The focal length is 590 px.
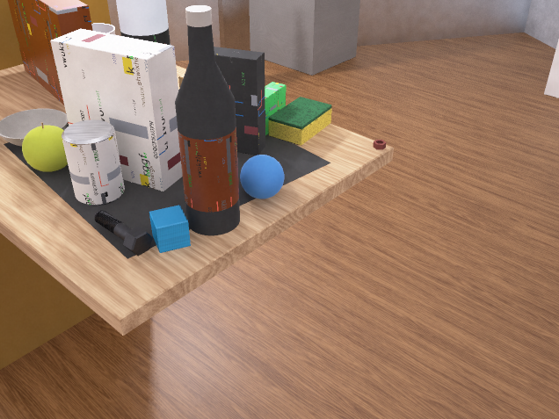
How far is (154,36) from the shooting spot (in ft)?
3.52

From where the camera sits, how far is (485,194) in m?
2.43

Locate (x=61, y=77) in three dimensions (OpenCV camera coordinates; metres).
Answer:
(-0.330, -0.199, 0.898)

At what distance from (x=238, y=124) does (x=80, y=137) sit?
269 mm

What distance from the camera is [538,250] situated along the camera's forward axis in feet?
6.96

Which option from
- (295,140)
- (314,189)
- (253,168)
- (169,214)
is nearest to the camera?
(169,214)

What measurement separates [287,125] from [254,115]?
0.09 metres

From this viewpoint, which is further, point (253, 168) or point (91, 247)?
point (253, 168)

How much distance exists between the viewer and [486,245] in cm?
214.7

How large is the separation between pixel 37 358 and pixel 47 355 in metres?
0.03

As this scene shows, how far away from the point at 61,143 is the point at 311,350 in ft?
3.41

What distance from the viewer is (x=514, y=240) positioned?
85.58 inches

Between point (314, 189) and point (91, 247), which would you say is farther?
point (314, 189)

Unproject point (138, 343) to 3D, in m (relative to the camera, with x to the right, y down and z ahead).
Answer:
(-0.416, 0.396, 1.750)

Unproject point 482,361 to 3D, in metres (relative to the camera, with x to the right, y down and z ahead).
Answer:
(0.582, 0.435, 1.697)

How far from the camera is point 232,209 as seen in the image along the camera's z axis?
0.82 meters

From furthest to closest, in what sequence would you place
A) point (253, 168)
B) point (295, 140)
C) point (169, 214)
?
point (295, 140)
point (253, 168)
point (169, 214)

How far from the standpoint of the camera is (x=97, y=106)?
2.933 ft

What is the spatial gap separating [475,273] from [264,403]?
2.894ft

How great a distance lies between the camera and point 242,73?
0.94 metres

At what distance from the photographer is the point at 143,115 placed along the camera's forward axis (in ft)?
2.82

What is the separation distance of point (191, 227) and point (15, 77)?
731 millimetres

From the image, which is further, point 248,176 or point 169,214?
point 248,176
